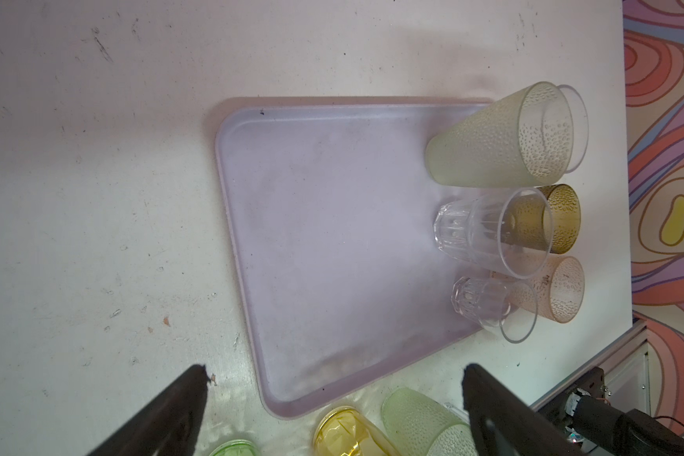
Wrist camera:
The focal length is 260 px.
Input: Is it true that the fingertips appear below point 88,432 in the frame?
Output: no
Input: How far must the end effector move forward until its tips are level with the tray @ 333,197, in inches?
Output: 7.5
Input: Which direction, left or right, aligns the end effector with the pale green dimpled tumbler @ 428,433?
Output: right
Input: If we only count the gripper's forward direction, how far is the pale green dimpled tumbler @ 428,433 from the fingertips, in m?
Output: 0.078
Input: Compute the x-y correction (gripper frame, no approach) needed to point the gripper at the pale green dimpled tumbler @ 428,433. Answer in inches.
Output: right by 3.5 and down by 7.1
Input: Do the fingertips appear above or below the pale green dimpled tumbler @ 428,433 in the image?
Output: above
